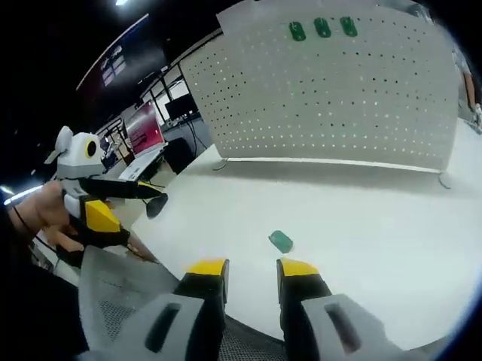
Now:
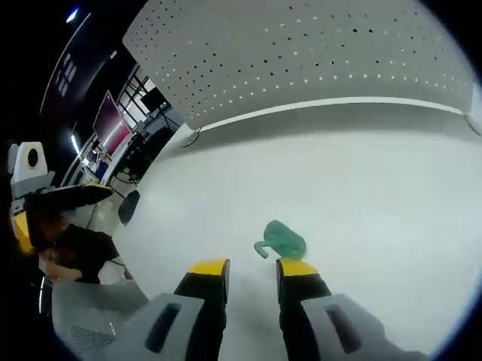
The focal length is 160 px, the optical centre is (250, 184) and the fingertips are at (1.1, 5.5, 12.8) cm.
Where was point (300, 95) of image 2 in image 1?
[311, 153]
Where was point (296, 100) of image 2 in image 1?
[308, 156]
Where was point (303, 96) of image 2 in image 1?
[313, 155]
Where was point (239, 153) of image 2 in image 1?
[258, 186]
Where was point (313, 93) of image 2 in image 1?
[320, 154]
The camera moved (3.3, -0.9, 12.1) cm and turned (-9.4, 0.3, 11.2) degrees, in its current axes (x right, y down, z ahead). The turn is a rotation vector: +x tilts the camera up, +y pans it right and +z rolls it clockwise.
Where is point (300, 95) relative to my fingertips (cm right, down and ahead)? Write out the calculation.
Same point in image 1: (311, 153)
Lens distortion: too large to triangulate
Depth ~ 23.5 cm
Right of the camera ~ 8.7 cm
Down from the camera ~ -15.5 cm
From the fingertips = (right, down, depth) - fingertips = (8.7, -15.5, 23.5) - (1.1, 5.5, 12.8) = (7.6, -21.0, 10.7) cm
Between the fingers? no
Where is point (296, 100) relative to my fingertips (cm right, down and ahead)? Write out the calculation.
Same point in image 1: (308, 156)
Lens distortion: too large to triangulate
Depth ~ 24.7 cm
Right of the camera ~ 8.1 cm
Down from the camera ~ -15.0 cm
From the fingertips = (right, down, depth) - fingertips = (8.1, -15.0, 24.7) - (1.1, 5.5, 12.8) = (7.0, -20.5, 11.9) cm
Between the fingers? no
